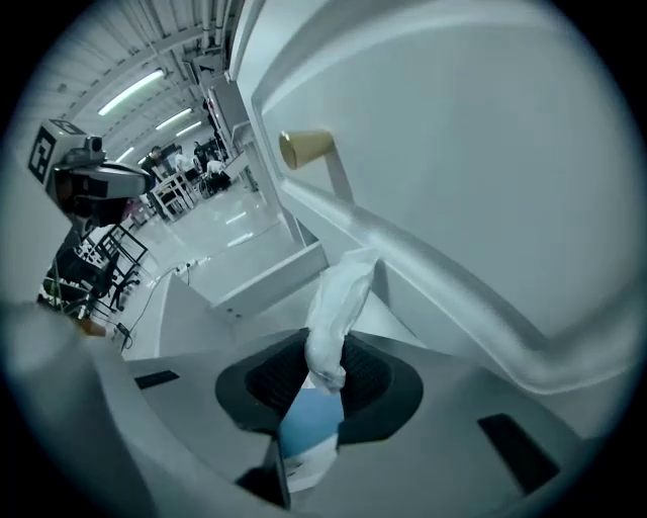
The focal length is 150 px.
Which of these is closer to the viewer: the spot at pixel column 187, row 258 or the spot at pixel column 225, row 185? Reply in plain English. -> The spot at pixel column 187, row 258 is the nearer one.
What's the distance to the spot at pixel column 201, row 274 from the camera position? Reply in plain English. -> The spot at pixel column 201, row 274 sits about 101.4 centimeters away.
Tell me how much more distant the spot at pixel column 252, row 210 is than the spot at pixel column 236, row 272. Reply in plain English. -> Roughly 58.9 centimeters.
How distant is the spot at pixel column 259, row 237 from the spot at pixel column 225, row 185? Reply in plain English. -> Best guess: 235.0 centimeters.
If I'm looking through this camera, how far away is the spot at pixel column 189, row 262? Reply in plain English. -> Around 116.4 centimeters.
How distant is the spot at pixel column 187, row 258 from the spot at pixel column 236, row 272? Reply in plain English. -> About 83.9 centimeters.
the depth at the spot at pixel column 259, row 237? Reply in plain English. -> Roughly 116.3 centimeters.
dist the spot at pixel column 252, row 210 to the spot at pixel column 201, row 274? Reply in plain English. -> Roughly 85.1 centimeters in a straight line.
